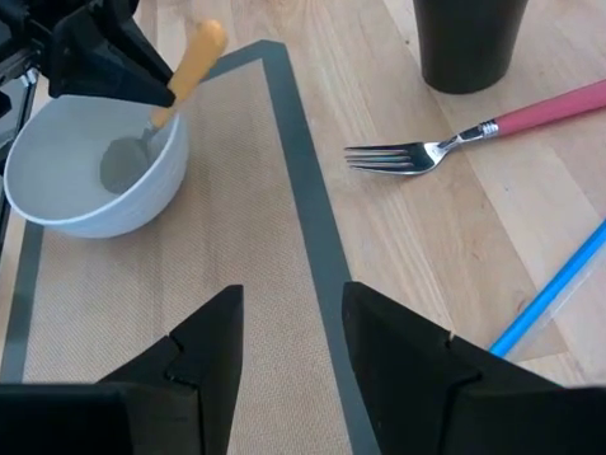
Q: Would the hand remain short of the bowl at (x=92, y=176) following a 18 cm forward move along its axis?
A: Yes.
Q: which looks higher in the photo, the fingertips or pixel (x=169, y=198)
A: Pixel (x=169, y=198).
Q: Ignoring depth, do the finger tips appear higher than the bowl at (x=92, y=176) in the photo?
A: No.
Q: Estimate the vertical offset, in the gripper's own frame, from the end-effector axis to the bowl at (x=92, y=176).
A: 3.3 cm down.
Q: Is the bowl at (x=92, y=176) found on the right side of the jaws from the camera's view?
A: No.
